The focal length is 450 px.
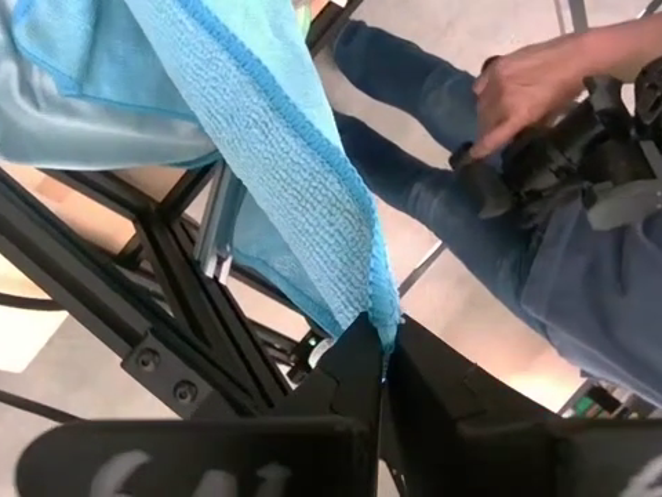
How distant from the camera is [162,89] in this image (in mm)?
279

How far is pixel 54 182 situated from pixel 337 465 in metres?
0.341

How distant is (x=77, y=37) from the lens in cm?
23.4

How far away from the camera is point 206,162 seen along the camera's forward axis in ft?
1.136

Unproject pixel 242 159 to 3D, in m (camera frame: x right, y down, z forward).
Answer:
(-0.024, -0.024, 0.123)

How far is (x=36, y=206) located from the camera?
20.3 cm

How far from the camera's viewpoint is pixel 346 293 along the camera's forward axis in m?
0.113

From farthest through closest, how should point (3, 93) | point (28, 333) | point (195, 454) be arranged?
point (28, 333) > point (3, 93) > point (195, 454)

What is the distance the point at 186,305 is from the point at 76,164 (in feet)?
0.366

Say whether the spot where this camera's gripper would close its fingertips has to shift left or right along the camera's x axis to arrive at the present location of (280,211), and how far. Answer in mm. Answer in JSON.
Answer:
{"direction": "left", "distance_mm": 25}

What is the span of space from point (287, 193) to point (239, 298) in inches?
13.82

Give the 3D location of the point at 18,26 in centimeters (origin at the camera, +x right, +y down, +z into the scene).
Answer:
(-14.9, -10.6, 21.5)

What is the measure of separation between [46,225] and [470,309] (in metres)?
2.332

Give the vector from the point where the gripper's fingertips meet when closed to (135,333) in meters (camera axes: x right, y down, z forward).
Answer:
(-0.094, 0.015, 0.078)

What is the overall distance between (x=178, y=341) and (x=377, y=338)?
13.2cm

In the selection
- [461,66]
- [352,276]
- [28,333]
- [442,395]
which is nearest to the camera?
[442,395]

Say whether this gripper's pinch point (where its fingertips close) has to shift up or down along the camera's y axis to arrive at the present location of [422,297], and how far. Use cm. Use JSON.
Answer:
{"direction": "down", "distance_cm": 21.5}

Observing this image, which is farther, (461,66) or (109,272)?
(461,66)

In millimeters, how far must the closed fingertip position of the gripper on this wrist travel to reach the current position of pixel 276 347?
411

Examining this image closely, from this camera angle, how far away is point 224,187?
1.080ft

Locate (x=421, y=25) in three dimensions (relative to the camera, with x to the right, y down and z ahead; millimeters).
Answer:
(295, -728, 1455)

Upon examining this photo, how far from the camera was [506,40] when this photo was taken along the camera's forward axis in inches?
66.63

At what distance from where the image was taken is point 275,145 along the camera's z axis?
0.388 ft

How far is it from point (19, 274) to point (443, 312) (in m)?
2.104

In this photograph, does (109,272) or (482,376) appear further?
(109,272)

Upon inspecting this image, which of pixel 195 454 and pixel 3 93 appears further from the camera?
pixel 3 93

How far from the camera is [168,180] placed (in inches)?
14.08
